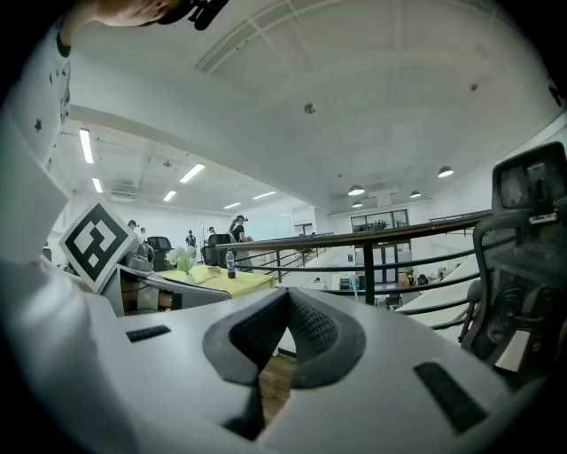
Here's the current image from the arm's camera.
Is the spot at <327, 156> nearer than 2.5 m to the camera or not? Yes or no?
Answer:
No.
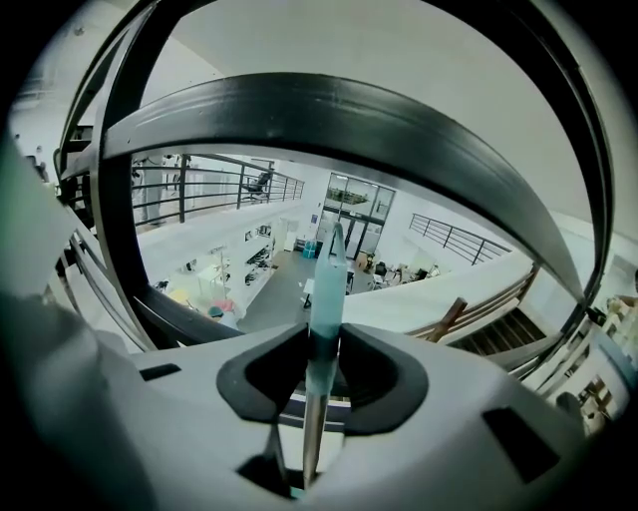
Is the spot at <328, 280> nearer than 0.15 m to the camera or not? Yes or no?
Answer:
Yes.
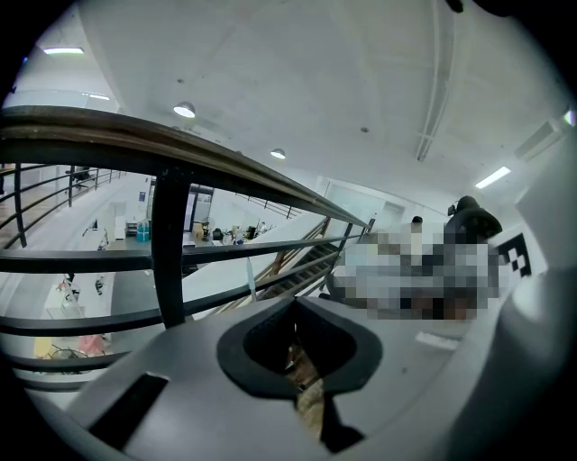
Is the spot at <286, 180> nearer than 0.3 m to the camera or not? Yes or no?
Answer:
No.
